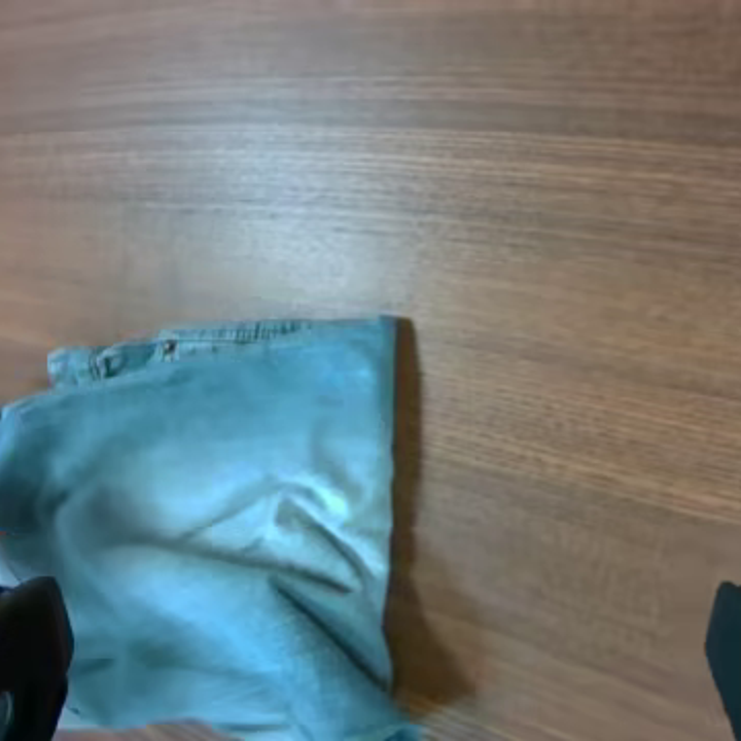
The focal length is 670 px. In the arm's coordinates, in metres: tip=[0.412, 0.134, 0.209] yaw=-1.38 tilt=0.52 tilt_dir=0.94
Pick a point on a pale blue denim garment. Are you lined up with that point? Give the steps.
Pale blue denim garment: at (173, 484)
Going straight down, the gripper lands at: (584, 422)
Error right in the image ~ -0.226 m
Error up in the image ~ -0.048 m
Image right, in the arm's axes = (cos(yaw), sin(yaw)) = (cos(-1.38), sin(-1.38)) = (0.190, -0.982)
Image up, in the arm's axes = (-sin(yaw), cos(yaw)) = (0.982, 0.190)
Move = error right * image right + error up * image up = -0.226 * (0.190, -0.982) + (-0.048) * (0.982, 0.190) = (-0.090, 0.213) m
Goal = tip + move = (0.412, 0.134) + (-0.090, 0.213) = (0.322, 0.347) m
Length of the move = sqrt((-0.090)**2 + 0.213**2) = 0.231 m
Lined up (within 0.02 m)? 0.231 >= 0.02, so no
